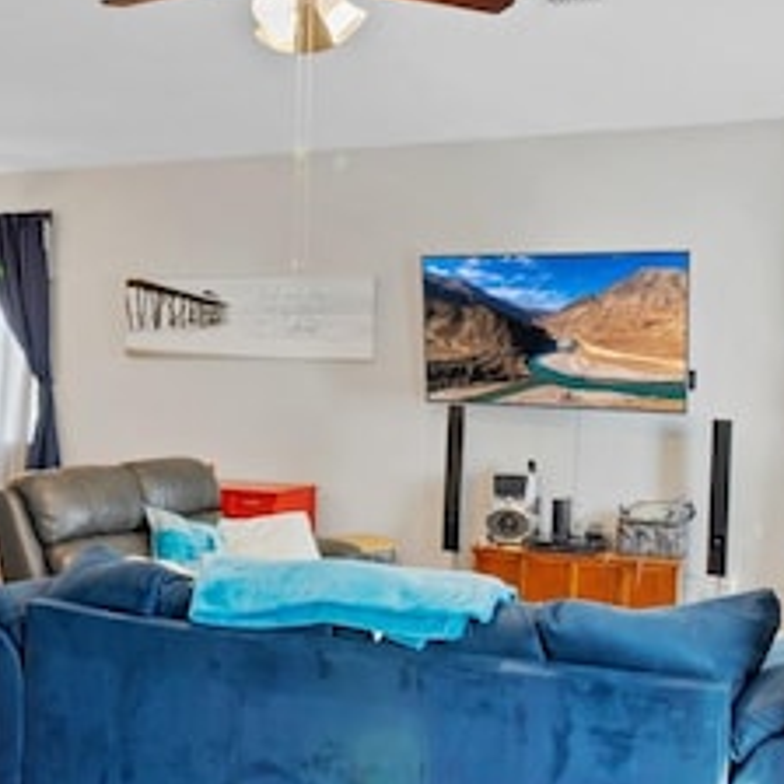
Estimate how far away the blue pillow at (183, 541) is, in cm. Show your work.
Opposite edges: (147, 531), (220, 548)
True span: about 30.8 cm
Span in the image = sqrt((220 - 147)^2 + (548 - 531)^2) = 75 px
Focal length: about 1120 px
Distance = focal length * true span / span in the image = 1120 * 30.8 / 75 = 459.9 cm
